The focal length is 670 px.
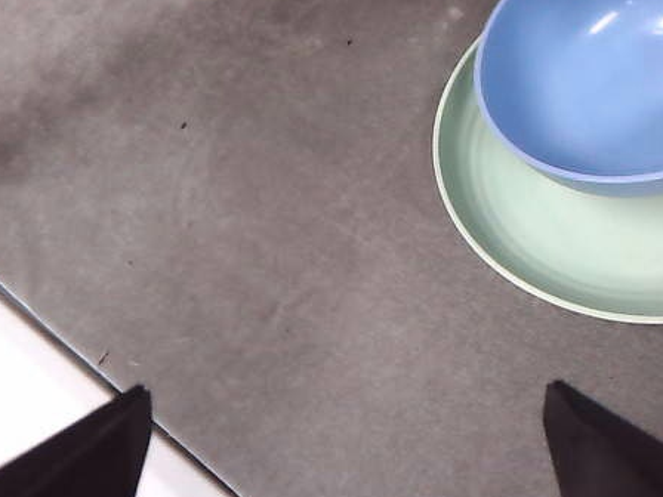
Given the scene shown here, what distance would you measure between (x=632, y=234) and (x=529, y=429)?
0.107m

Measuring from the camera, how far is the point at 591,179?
27.3cm

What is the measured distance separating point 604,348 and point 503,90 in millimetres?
132

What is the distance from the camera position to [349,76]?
41.7cm

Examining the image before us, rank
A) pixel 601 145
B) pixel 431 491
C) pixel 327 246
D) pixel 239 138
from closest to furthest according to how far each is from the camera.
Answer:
pixel 431 491, pixel 601 145, pixel 327 246, pixel 239 138

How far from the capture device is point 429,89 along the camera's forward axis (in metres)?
0.395

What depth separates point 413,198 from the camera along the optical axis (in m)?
0.371

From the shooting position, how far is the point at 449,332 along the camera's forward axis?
1.104 ft

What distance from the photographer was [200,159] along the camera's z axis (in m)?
0.430

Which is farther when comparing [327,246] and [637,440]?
[327,246]

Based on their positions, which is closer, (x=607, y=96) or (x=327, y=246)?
(x=607, y=96)

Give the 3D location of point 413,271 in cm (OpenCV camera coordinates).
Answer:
(4.4, 1.2, 35.5)

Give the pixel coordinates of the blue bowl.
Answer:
(648, 42)

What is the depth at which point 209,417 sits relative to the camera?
360 mm

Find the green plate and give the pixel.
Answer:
(603,262)

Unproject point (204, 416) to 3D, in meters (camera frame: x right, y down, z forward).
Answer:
(-0.068, 0.090, 0.361)

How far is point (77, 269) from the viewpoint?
426 millimetres

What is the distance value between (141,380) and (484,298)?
0.197 m

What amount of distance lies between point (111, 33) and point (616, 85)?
0.359 m
